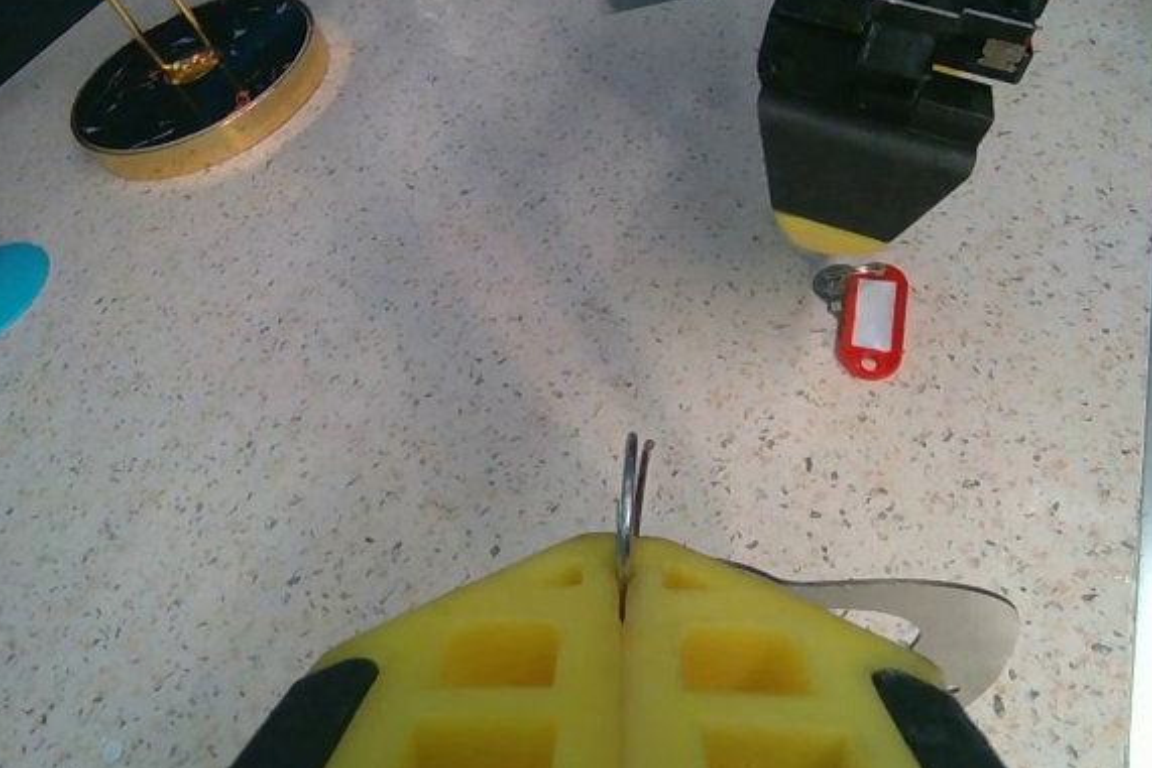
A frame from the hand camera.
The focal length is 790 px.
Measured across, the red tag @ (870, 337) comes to 22 mm.
